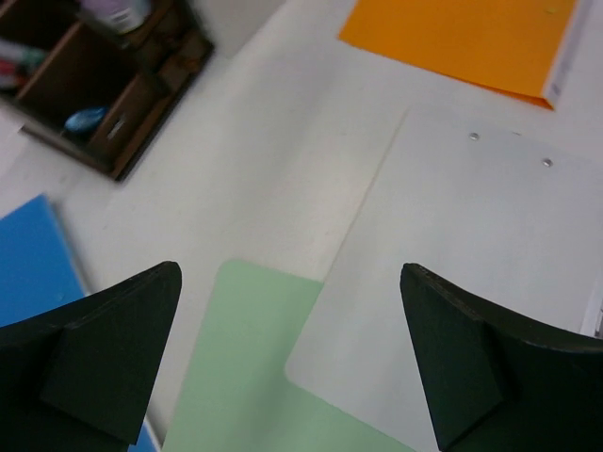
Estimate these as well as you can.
(1) Which object is closer to the gripper's fingertips in 3D space, the translucent white board at pixel (471, 265) or the orange folder at pixel (462, 39)?
(A) the orange folder
(B) the translucent white board
Solution: B
(2) what sideways direction should the blue folder at pixel (28, 273) move in to be centred in the image horizontally?
(A) right
(B) left
Solution: A
(3) What vertical direction in the picture is the blue folder at pixel (28, 273) from the orange folder at pixel (462, 39), up or down?
(A) up
(B) down
Solution: B
(4) With a forward move of 0.15 meters, do the fingertips end up beyond where they'd be level with the blue folder at pixel (28, 273)?
(A) Yes
(B) No
Solution: A
